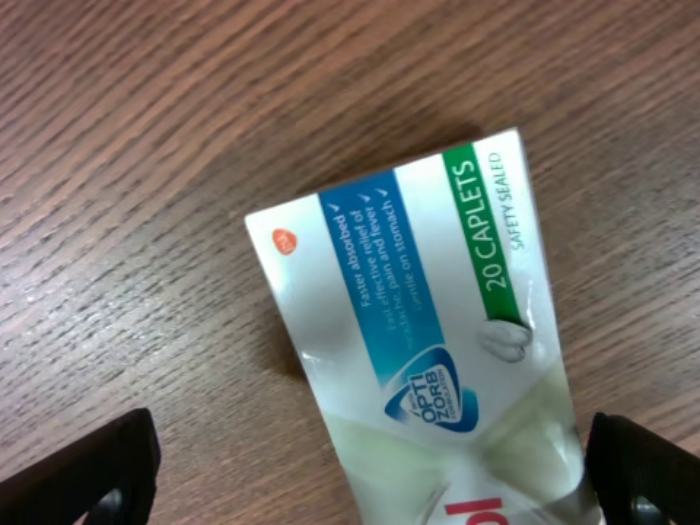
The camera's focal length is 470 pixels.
The range from the camera to pixel (448, 439) is 88 millimetres.
Pixel (395, 359) is at a depth of 87 millimetres.
Seen from the camera, pixel (569, 161) lies further off than pixel (417, 193) by about 21 millimetres.
Pixel (565, 175) sits 101 millimetres from the camera.
The depth of pixel (269, 142) is 109 millimetres.
The distance from the camera to pixel (394, 428) is 90 millimetres.
